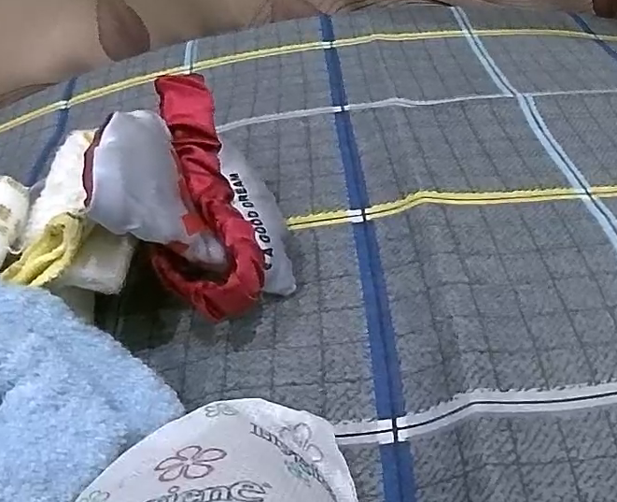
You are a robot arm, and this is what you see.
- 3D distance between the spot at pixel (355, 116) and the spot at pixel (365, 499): 9 inches
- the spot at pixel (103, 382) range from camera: 6 inches
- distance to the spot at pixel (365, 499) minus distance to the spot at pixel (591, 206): -3 inches
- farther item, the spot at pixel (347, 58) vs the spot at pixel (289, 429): the spot at pixel (347, 58)
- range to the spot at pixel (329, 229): 10 inches
